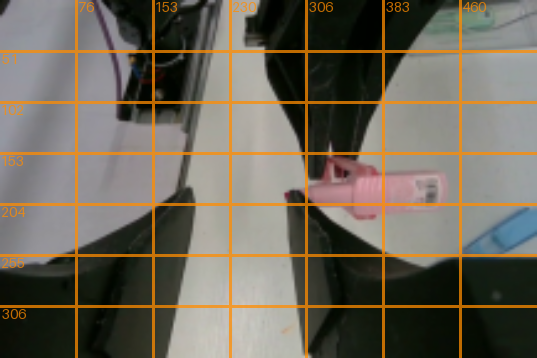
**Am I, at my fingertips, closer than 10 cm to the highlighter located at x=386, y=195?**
Yes.

